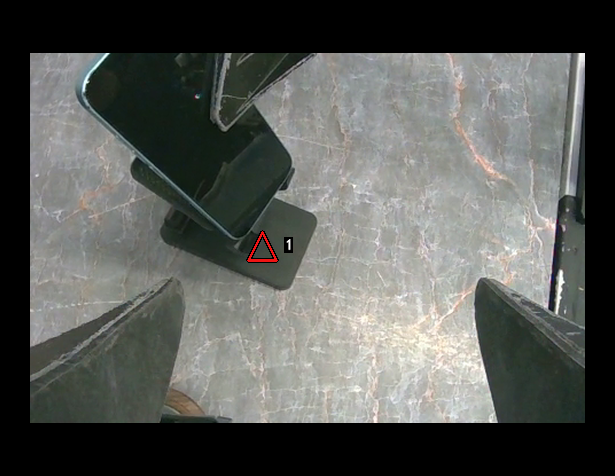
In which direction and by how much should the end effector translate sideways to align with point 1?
Left 5.9 centimeters

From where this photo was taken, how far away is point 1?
40.9 centimeters

